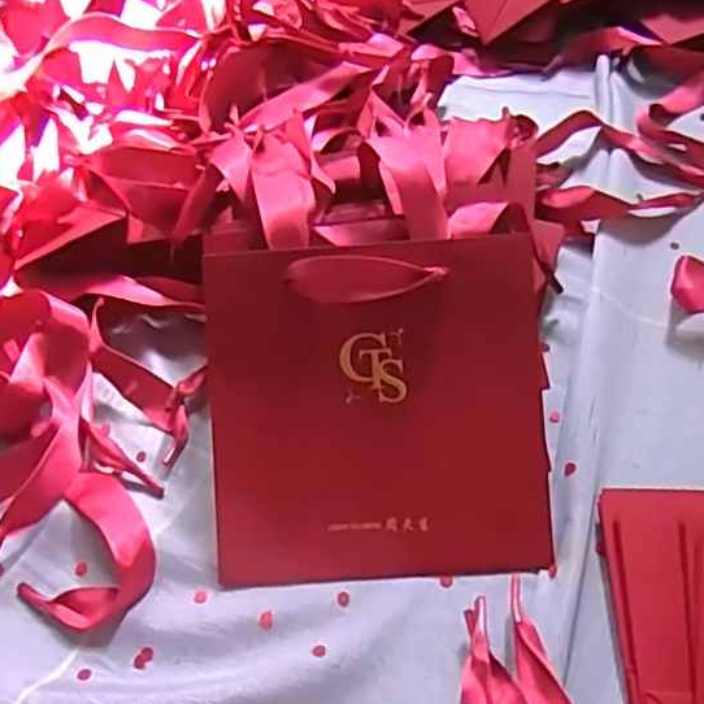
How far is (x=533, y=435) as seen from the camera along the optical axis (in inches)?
12.68

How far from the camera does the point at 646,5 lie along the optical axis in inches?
22.61

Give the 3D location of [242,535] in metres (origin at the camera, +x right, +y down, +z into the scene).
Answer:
(-0.046, 0.077, 0.314)

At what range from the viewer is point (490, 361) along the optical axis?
1.039 ft

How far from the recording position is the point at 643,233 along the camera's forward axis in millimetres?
439

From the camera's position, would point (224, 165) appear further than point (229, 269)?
Yes

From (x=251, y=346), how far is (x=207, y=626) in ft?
0.38

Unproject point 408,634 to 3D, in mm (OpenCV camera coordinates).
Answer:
(22, 111, 297)

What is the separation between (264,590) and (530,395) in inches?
5.43

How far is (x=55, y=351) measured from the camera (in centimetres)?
36.9

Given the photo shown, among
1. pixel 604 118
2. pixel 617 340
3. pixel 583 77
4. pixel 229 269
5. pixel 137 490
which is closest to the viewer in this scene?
pixel 229 269

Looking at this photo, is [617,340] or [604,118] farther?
[604,118]

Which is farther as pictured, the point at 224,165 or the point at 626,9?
the point at 626,9

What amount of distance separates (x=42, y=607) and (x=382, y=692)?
145mm

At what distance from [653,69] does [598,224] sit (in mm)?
199

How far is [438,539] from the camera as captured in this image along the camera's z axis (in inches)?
12.30

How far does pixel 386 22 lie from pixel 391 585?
44.6 centimetres

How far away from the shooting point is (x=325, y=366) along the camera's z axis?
31.6 cm

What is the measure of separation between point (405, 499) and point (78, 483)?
150 millimetres

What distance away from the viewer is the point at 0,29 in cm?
47.6

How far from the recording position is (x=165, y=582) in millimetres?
316

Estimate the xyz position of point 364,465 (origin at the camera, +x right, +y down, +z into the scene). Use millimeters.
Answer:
(5, 48, 316)

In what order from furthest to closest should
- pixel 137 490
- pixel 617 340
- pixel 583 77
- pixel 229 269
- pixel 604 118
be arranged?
pixel 583 77 → pixel 604 118 → pixel 617 340 → pixel 137 490 → pixel 229 269
